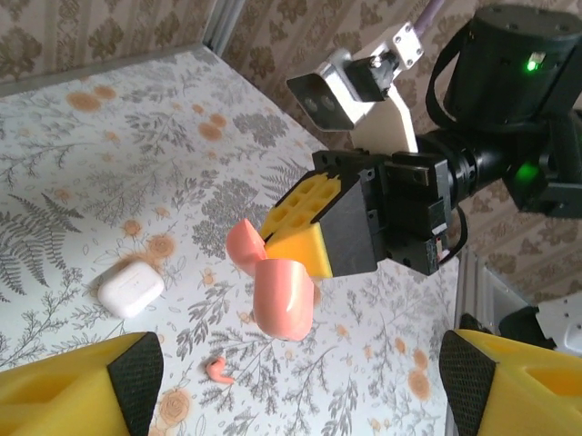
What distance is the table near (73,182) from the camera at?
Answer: 40.4 centimeters
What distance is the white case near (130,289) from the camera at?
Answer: 34.5 centimeters
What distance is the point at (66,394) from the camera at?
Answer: 6.1 centimeters
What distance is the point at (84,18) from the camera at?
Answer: 48.9 centimeters
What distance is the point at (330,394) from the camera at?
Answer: 41.3 centimeters
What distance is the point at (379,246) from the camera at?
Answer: 21.9 centimeters
